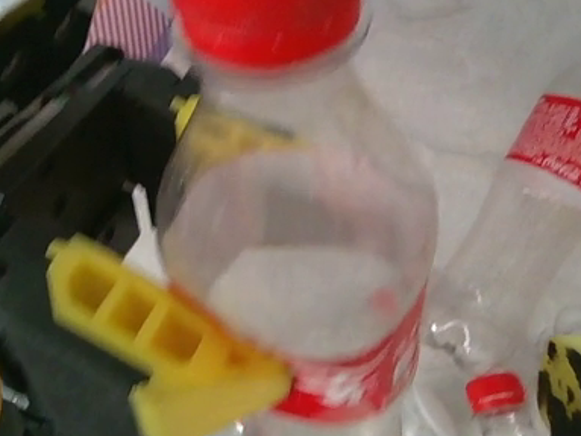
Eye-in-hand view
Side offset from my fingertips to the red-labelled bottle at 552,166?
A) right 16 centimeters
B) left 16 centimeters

A)

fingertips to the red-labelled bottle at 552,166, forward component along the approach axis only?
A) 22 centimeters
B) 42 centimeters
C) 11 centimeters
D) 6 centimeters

A)

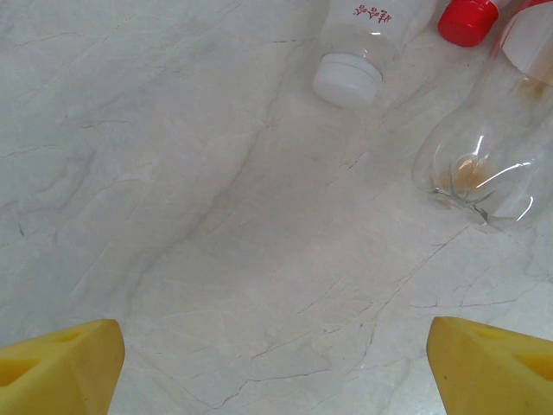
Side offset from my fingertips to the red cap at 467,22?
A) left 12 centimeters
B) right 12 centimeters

B)

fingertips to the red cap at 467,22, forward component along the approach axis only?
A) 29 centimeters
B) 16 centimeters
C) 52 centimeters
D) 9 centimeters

B)

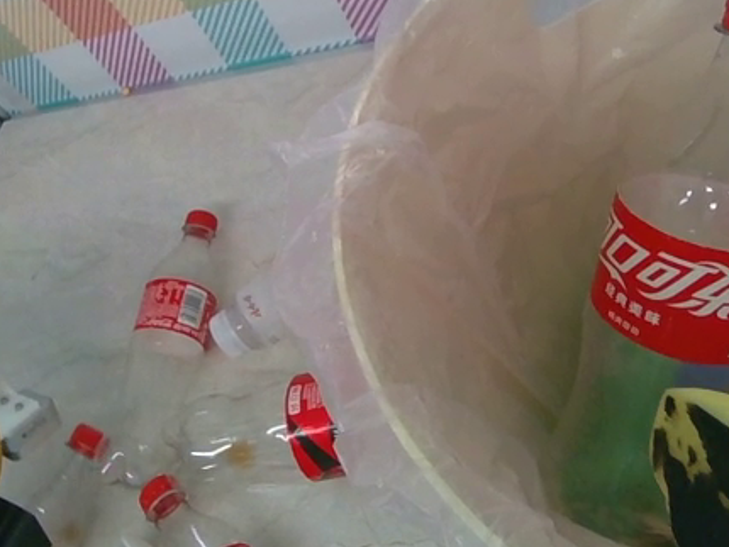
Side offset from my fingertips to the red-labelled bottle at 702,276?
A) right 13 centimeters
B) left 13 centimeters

A)

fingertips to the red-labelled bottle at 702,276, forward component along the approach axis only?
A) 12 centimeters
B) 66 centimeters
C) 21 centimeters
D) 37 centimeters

A)

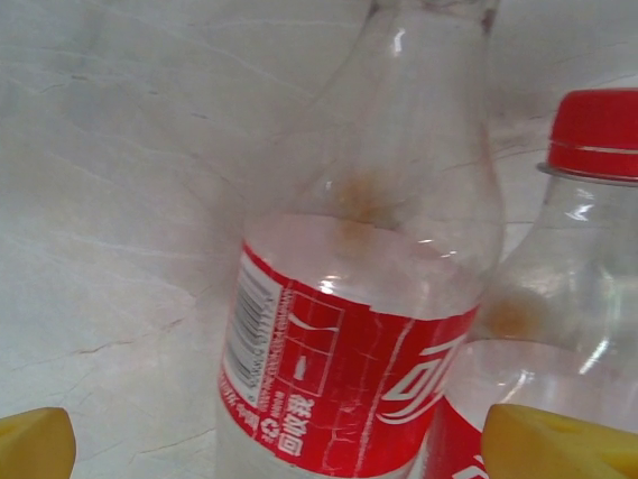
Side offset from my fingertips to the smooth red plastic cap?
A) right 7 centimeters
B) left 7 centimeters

A)

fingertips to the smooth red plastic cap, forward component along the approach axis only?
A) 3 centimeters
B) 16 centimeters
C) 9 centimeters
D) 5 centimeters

A)

